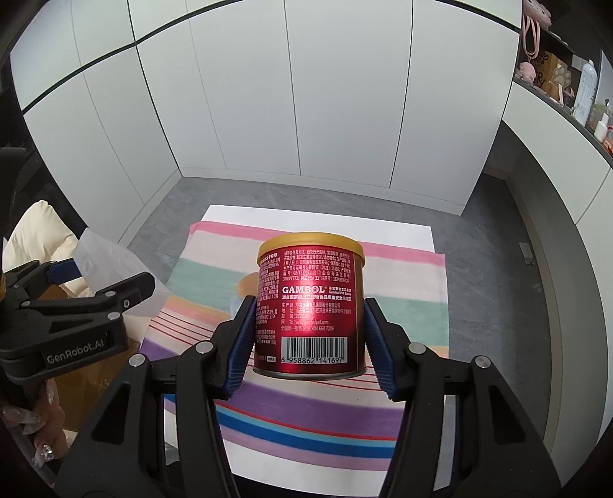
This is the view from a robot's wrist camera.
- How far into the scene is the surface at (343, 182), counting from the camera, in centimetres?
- 116.7 cm
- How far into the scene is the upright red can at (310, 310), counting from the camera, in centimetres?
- 8.8 cm
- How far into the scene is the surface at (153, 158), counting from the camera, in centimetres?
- 115.7 cm
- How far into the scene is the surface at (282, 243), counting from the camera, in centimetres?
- 10.0 cm
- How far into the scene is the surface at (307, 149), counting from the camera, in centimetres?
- 107.0 cm
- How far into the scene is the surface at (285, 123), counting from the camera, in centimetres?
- 98.5 cm
